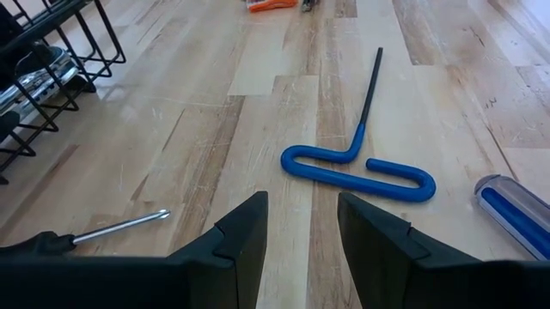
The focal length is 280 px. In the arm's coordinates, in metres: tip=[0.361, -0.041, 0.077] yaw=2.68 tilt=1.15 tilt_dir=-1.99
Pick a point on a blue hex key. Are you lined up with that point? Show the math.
Blue hex key: pixel (354, 182)
Going straight down, the gripper lands at: (307, 276)
Error right in the image ≈ 0.035 m
Error up in the image ≈ 0.055 m
Image right, in the arm's axes = (cos(yaw), sin(yaw)) = (cos(2.68), sin(2.68)) = (-0.895, 0.445)
Image up, in the arm's axes = (-sin(yaw), cos(yaw)) = (-0.445, -0.895)
Move = error right × image right + error up × image up = 0.035 × (-0.895, 0.445) + 0.055 × (-0.445, -0.895) = (-0.056, -0.034) m
Target = tip + move = (0.361, -0.041) + (-0.056, -0.034) = (0.305, -0.075) m
Length of the move = √((-0.056)² + (-0.034)²) = 0.066 m
Lined up (within 0.02 m)? 0.066 ≥ 0.02, so no
